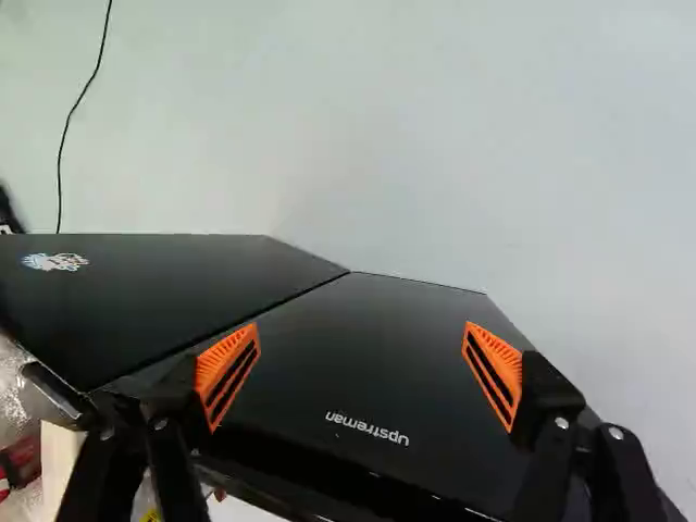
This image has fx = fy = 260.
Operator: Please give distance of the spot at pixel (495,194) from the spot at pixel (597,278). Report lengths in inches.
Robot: ~15.5 inches
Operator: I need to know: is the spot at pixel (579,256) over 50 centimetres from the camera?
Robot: Yes
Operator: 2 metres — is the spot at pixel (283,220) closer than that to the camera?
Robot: Yes
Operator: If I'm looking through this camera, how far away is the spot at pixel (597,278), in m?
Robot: ~0.772 metres
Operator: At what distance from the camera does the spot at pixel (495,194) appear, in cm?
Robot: ~81.5 centimetres
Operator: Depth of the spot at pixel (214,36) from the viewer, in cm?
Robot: ~100.1 centimetres
